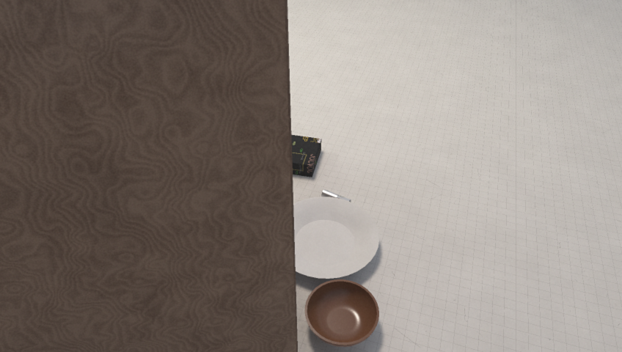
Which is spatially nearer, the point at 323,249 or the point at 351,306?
the point at 351,306

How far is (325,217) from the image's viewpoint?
0.75m

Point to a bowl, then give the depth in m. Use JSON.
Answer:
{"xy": [342, 312], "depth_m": 0.623}

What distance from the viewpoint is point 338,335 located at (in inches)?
23.55

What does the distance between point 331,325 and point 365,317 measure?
0.154 ft

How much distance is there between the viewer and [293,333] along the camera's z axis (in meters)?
0.40

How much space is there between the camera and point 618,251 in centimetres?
70.9

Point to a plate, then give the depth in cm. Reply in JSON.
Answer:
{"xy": [332, 237], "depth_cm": 72.2}

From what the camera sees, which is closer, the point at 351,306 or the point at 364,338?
the point at 364,338

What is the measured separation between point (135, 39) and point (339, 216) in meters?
0.58

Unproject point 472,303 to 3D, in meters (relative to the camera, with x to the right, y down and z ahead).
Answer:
(0.222, 0.175, 0.640)

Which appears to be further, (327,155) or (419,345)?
(327,155)

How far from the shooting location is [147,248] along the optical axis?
0.932ft

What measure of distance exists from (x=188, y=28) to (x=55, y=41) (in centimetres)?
5.5

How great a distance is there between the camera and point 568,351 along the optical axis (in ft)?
1.93

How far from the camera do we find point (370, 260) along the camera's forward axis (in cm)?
66.7

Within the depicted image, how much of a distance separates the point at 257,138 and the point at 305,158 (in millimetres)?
578

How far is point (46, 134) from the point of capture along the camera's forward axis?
0.717 feet

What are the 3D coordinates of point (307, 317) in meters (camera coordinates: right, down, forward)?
(-0.004, 0.180, 0.588)
